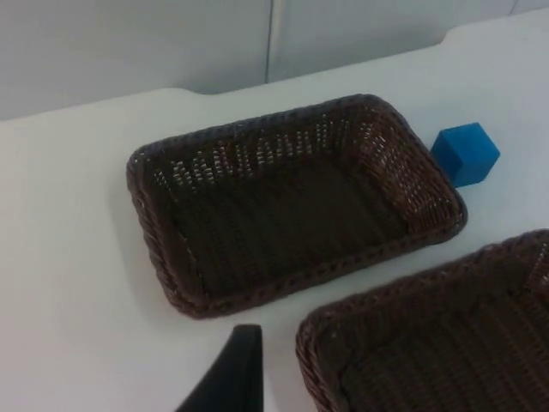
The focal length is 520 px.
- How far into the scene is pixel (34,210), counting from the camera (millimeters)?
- 540mm.
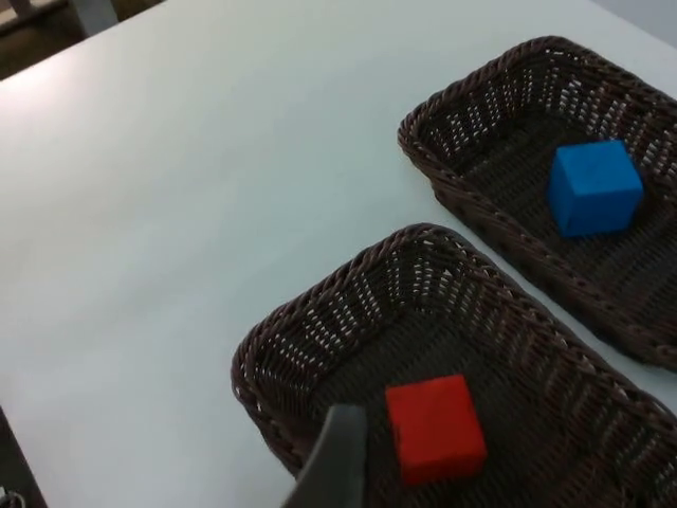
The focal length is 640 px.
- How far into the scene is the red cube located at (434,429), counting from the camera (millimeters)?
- 385mm.
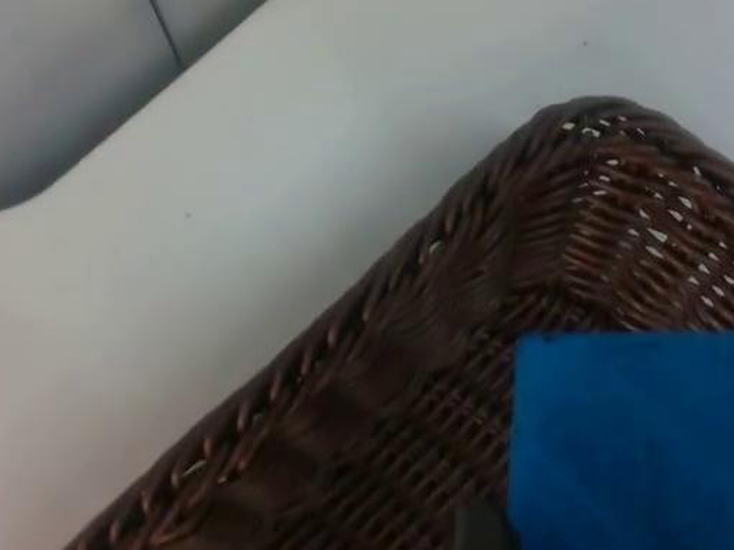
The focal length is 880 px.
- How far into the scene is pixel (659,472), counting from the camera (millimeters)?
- 111mm.
